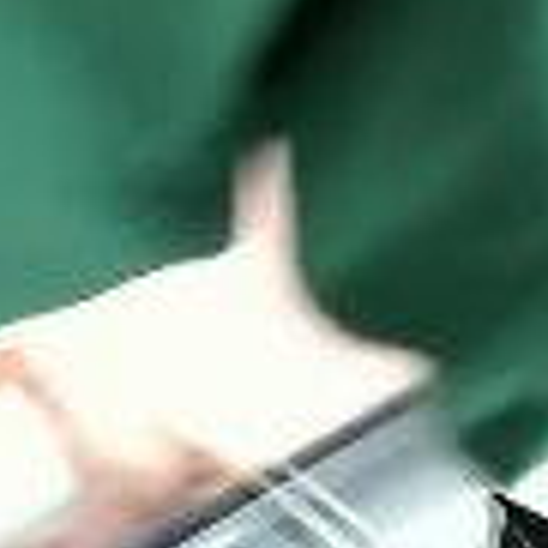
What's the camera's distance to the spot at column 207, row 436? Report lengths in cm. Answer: 35.8
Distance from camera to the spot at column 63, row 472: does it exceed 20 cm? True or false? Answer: true
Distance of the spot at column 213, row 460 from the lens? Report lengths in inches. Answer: 14.3
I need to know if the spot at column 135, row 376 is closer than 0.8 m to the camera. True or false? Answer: true
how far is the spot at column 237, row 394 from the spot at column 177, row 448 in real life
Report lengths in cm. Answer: 2.1
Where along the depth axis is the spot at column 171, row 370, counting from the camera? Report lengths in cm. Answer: 34.2
